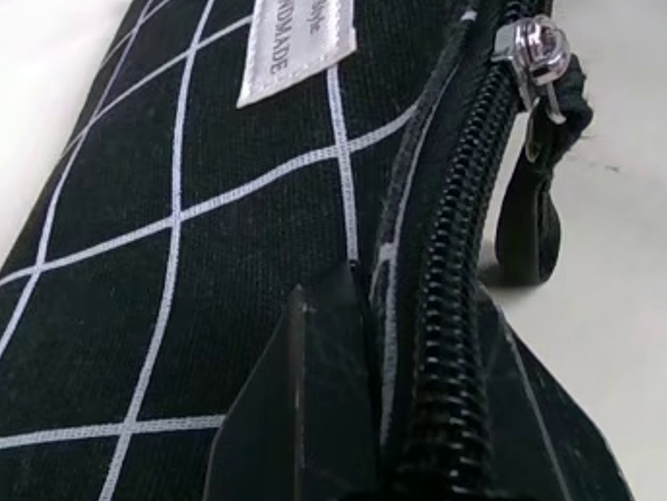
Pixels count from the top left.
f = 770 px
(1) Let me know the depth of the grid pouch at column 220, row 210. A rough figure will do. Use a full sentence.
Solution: Relative to the camera, the grid pouch at column 220, row 210 sits at a depth of 13 cm.
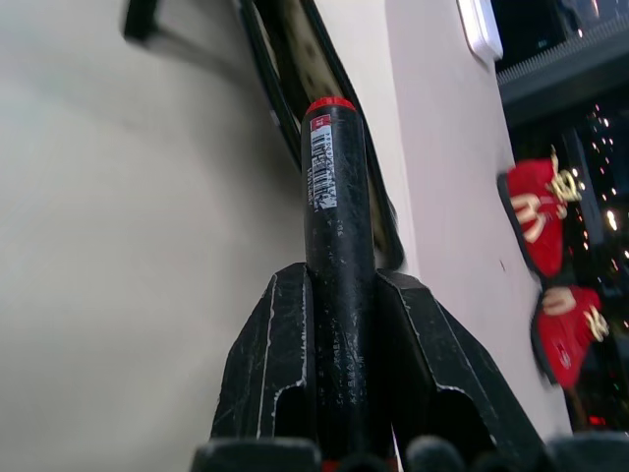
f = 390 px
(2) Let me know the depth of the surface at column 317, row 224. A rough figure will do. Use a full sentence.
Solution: Relative to the camera, the surface at column 317, row 224 sits at a depth of 10 cm.
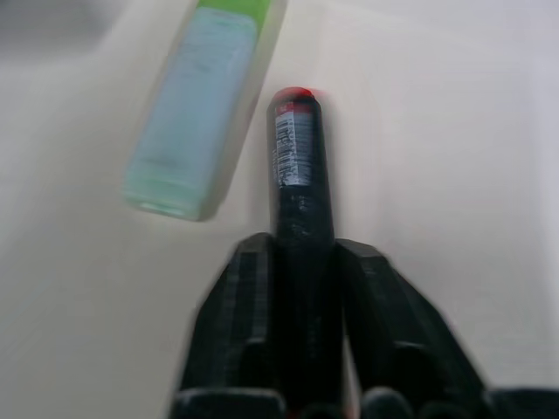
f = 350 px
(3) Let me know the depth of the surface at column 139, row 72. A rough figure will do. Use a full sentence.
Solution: Relative to the camera, the surface at column 139, row 72 sits at a depth of 13 cm.
